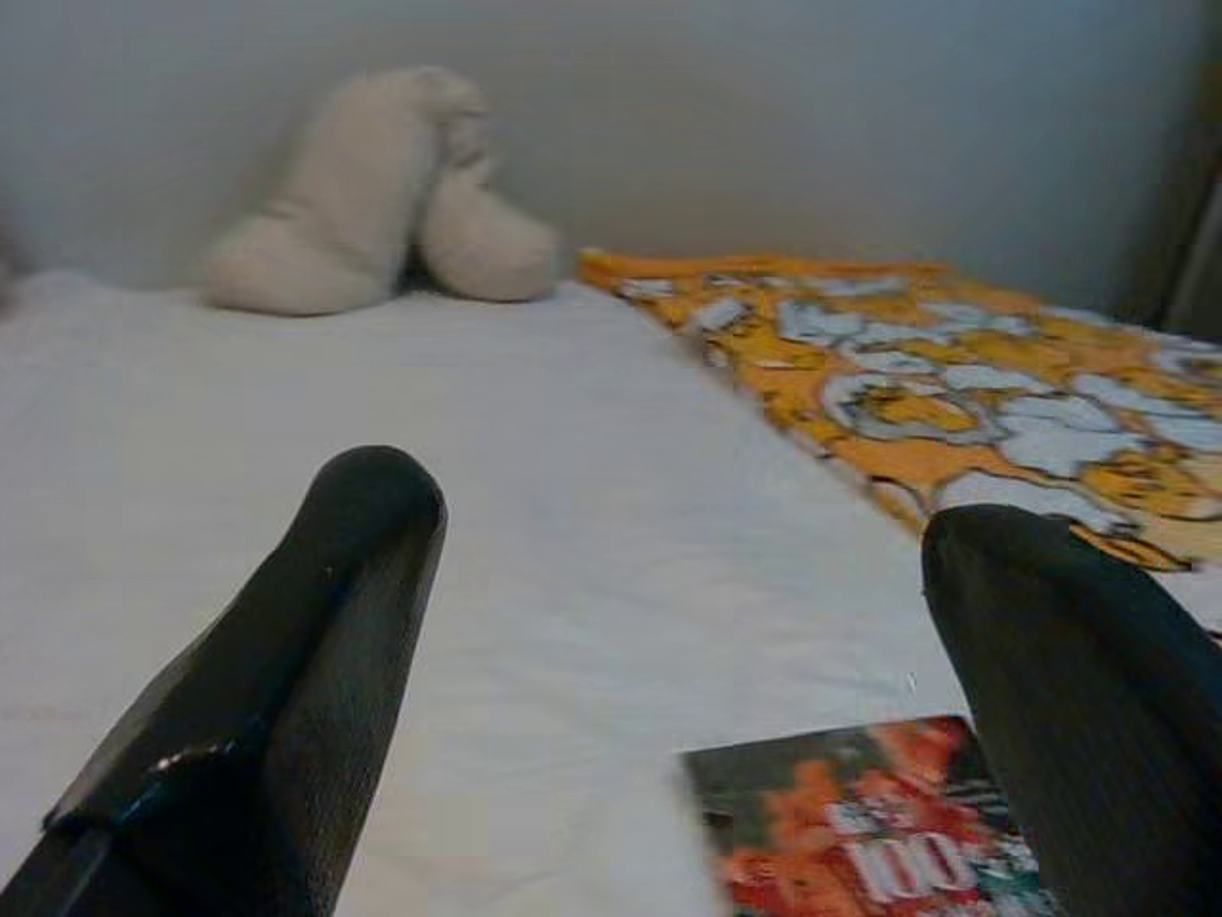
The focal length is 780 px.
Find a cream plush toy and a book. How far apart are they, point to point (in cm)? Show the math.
Cream plush toy: pixel (384, 190), depth ~ 98.9 cm
Book: pixel (881, 820), depth ~ 32.0 cm
Offset in the image plane ~ 63.5 cm
Depth offset = 98.9 - 32.0 = 66.9 cm
Straight-line distance = sqrt(offset in the image plane**2 + depth offset**2) = sqrt(63.5**2 + 66.9**2) = 92.2 cm
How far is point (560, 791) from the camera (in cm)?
34.3
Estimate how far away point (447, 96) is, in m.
0.998
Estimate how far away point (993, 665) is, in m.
0.087
